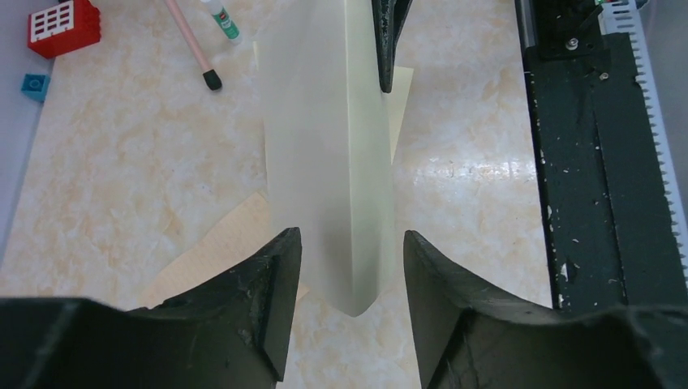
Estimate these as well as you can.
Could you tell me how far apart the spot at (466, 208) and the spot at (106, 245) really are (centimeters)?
~46.2cm

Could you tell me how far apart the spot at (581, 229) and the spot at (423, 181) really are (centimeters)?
~17.4cm

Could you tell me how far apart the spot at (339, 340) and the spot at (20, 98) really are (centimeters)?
~60.9cm

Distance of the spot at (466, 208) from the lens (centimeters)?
~39.8cm

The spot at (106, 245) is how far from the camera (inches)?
~18.1in

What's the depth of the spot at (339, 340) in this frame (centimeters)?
~38.4cm

